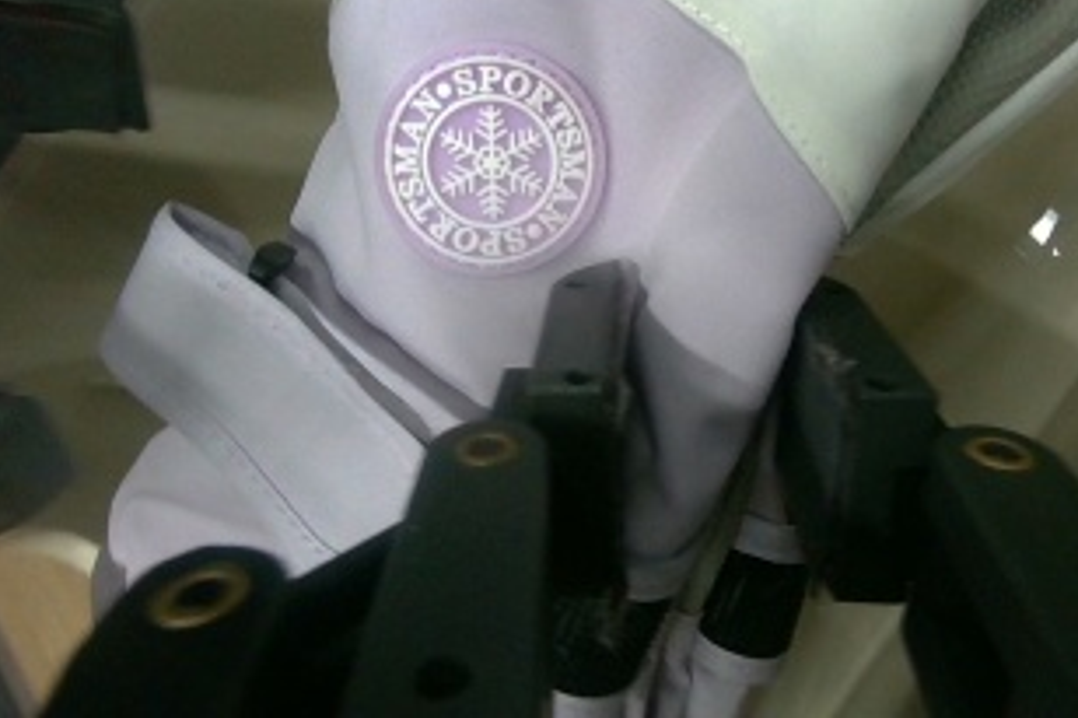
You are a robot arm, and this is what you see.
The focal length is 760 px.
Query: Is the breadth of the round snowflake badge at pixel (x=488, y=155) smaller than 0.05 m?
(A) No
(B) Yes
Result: (B) Yes
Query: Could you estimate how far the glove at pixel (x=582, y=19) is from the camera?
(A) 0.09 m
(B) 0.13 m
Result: (A) 0.09 m
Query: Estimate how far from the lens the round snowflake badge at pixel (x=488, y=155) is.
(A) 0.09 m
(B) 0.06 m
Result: (A) 0.09 m
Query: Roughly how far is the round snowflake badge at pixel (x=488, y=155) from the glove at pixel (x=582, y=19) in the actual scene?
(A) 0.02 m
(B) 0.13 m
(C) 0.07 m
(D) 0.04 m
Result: (A) 0.02 m
